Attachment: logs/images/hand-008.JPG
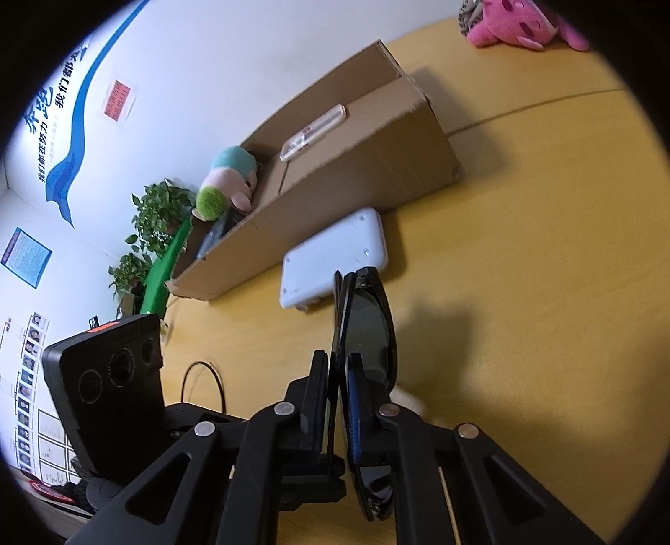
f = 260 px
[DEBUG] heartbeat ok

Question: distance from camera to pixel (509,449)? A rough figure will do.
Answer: 92 mm.

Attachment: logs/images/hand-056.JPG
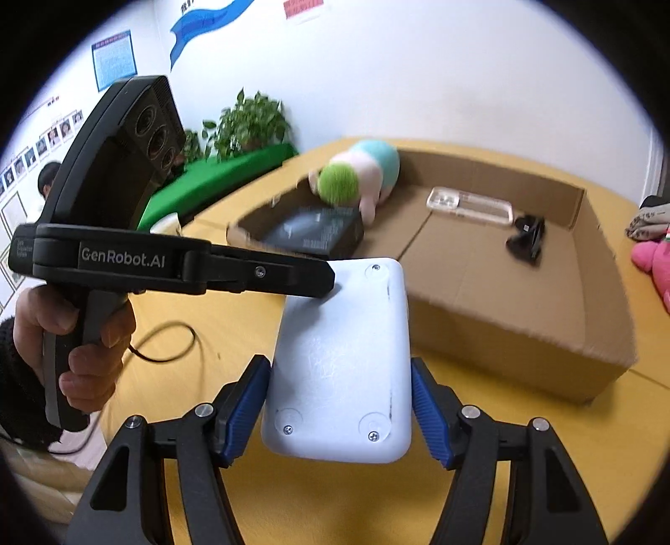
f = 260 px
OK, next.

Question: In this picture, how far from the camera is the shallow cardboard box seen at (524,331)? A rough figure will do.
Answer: 133 mm.

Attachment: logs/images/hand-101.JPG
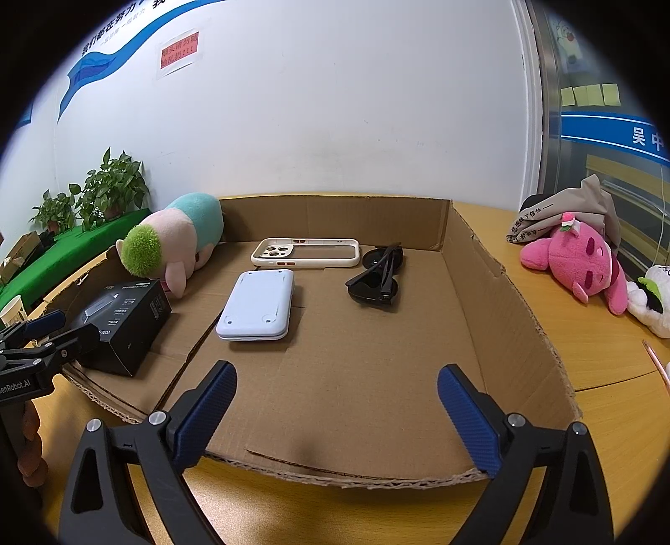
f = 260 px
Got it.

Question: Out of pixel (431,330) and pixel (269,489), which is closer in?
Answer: Pixel (269,489).

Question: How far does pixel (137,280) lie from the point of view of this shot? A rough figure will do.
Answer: 237 mm.

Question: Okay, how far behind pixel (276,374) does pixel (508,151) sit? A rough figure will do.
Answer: 476 mm.

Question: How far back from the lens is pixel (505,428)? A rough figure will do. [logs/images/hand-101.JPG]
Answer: 60 mm.

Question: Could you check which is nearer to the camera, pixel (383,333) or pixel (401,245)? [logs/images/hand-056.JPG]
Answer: Pixel (383,333).

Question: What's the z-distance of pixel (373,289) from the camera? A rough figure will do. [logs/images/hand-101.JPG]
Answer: 275 mm.

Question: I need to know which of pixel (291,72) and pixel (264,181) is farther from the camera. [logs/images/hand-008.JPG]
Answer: Pixel (291,72).

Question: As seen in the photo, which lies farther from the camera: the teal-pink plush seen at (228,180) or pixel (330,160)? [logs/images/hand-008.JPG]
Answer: The teal-pink plush seen at (228,180).

